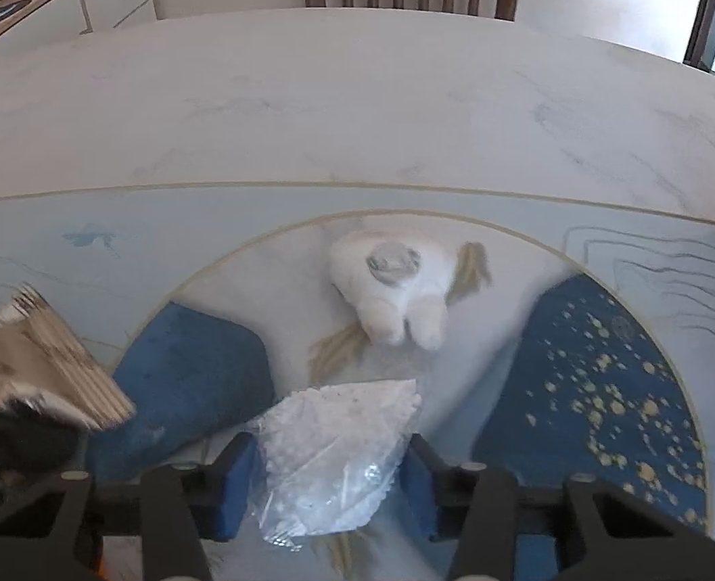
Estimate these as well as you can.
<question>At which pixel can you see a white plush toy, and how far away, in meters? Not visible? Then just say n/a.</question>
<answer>(x=396, y=287), 0.180 m</answer>
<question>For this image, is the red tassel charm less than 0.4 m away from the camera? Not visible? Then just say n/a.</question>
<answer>n/a</answer>
